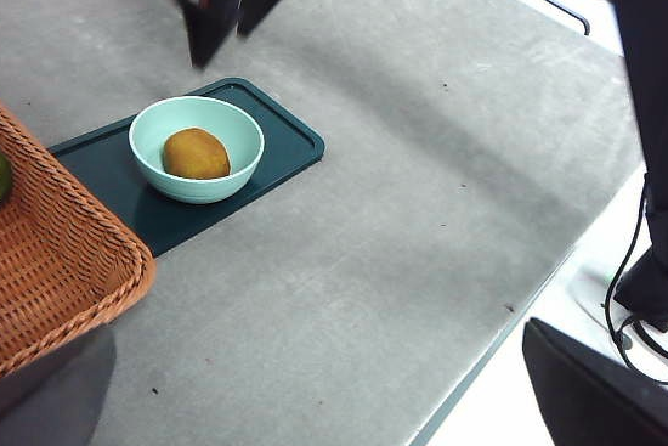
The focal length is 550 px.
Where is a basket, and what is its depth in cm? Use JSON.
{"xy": [29, 275], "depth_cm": 43.3}
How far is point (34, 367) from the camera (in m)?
0.100
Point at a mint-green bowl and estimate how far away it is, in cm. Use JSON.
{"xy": [173, 114], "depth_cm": 54.2}
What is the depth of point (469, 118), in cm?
72.0
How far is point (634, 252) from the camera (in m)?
0.599
